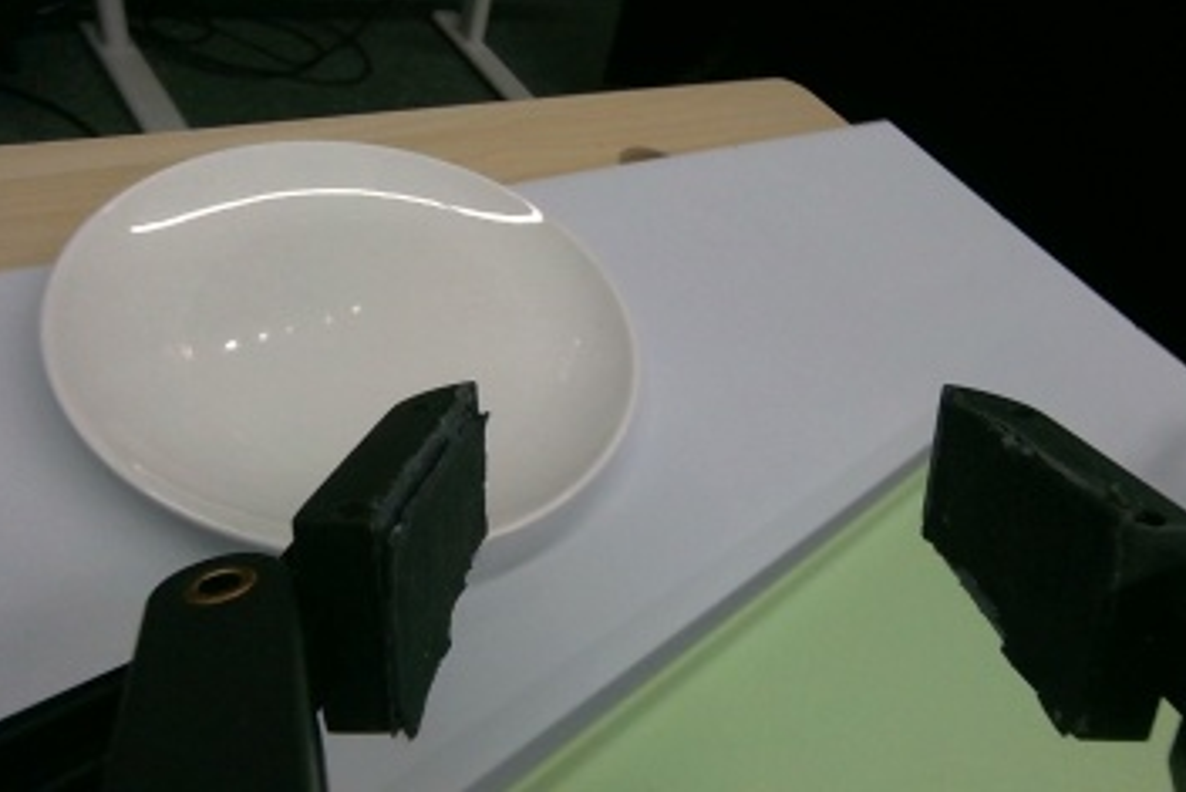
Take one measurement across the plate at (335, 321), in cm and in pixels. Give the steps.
Physical size ≈ 20.1 cm
Edge pixels: (45, 359), (627, 324)
Size in the image = √((627 - 45)² + (359 - 324)²) = 583 px
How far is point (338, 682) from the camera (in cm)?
7.0
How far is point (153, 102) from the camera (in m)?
1.359
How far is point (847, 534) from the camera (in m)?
0.291
